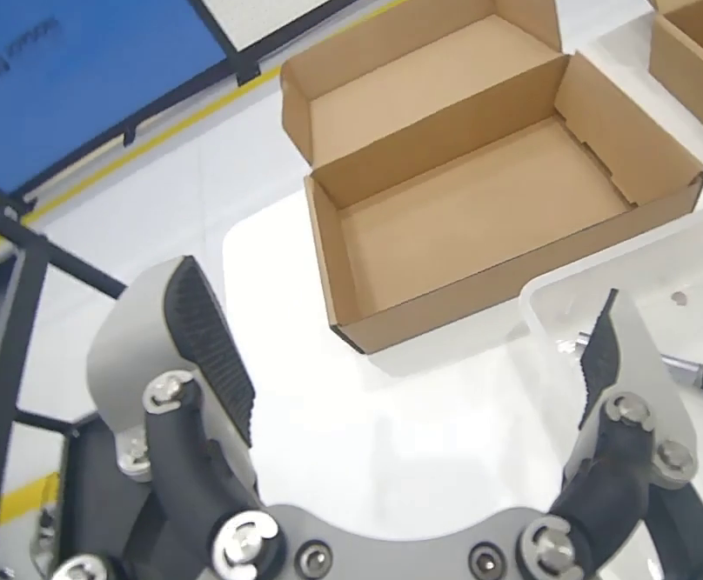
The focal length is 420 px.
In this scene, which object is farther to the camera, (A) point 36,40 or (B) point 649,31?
(A) point 36,40

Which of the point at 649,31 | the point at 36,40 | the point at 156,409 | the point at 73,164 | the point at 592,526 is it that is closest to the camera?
the point at 592,526

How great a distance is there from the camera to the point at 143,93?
216.3 cm

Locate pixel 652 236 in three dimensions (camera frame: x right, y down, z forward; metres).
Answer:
(0.225, -0.040, 0.292)

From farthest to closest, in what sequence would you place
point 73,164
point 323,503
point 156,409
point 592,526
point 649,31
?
point 73,164 > point 649,31 > point 323,503 > point 156,409 > point 592,526

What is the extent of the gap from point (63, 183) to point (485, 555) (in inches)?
118.13

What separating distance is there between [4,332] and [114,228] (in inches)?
70.29

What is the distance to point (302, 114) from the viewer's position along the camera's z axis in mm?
554

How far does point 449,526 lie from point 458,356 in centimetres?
13.2

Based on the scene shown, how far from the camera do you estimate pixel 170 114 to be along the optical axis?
2.325 meters

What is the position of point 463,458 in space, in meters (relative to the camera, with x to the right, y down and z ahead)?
(0.087, 0.132, 0.323)

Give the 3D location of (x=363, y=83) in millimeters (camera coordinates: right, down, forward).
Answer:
(17, -294, 577)

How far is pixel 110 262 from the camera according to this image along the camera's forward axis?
6.080 feet

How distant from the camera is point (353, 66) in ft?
1.916

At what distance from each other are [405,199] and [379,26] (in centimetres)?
27.7

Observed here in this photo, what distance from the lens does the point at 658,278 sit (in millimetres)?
321

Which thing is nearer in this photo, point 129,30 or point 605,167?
point 605,167

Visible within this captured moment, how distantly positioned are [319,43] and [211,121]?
68.96 inches

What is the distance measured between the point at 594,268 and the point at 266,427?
1.054 feet

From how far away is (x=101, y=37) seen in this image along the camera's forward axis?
1943mm

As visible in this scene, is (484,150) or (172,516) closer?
(172,516)

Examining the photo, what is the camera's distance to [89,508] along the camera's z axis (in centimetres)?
71.4

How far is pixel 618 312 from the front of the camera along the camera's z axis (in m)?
0.103
